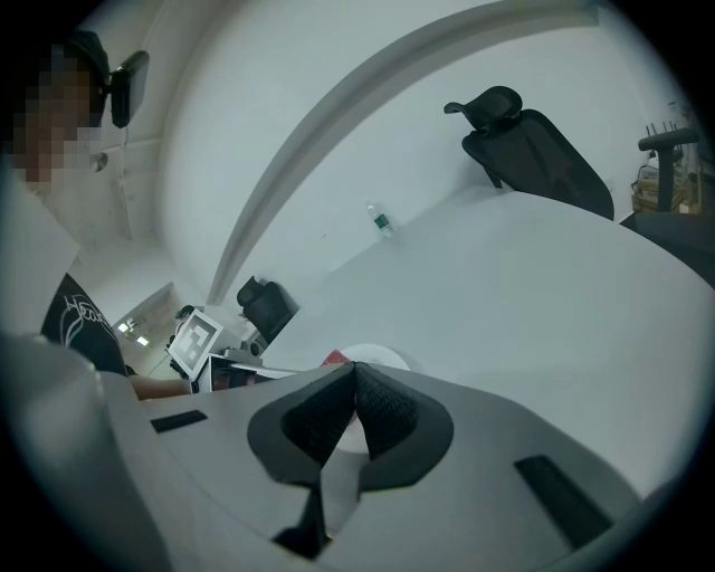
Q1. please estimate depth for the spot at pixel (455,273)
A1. 25.6 cm

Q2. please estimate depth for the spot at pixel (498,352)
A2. 11.9 cm

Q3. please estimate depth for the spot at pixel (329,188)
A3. 88.3 cm

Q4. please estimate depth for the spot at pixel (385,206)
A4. 85.8 cm

